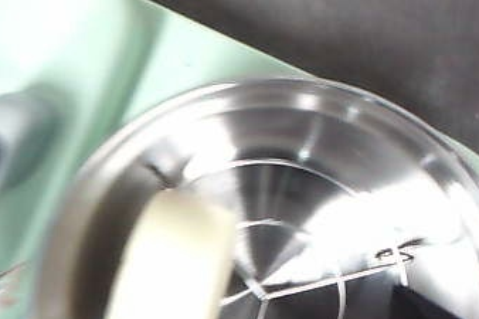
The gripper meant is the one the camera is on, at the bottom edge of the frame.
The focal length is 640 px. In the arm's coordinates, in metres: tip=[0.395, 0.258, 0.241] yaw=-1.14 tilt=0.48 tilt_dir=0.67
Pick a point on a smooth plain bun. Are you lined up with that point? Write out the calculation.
Smooth plain bun: at (167, 282)
Spot straight below the gripper: (223, 270)
Offset right in the image: about -0.017 m
Offset up in the image: about -0.004 m
Image right, in the arm's axes = (cos(yaw), sin(yaw)) = (cos(-1.14), sin(-1.14)) = (0.418, -0.909)
Image up, in the arm's axes = (-sin(yaw), cos(yaw)) = (0.909, 0.418)
Move = offset right * image right + offset up * image up = -0.017 * (0.418, -0.909) + (-0.004) * (0.909, 0.418) = (-0.011, 0.014) m
Goal = tip + move = (0.395, 0.258) + (-0.011, 0.014) = (0.384, 0.272) m
Length of the move = sqrt((-0.011)^2 + 0.014^2) = 0.018 m
Lined up (within 0.02 m)? 0.018 < 0.02, so yes
